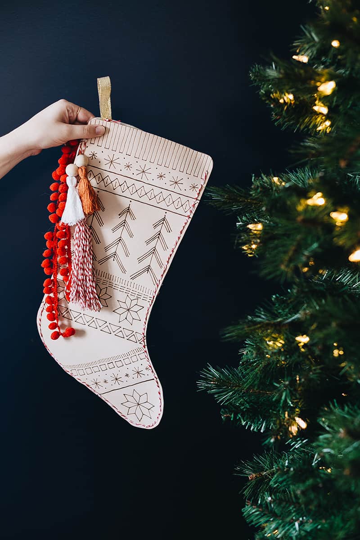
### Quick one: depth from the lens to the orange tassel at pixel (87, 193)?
Maybe 85.0 centimeters.

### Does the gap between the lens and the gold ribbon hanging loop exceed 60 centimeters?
yes

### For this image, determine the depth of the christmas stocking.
Its depth is about 90.3 centimeters.

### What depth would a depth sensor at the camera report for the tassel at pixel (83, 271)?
It's about 88.0 centimeters away.

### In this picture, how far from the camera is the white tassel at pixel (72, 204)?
That's 85.4 centimeters.

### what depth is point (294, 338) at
About 69.7 centimeters from the camera.

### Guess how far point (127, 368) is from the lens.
Roughly 94.5 centimeters.

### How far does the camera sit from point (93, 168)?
Close to 87.8 centimeters.

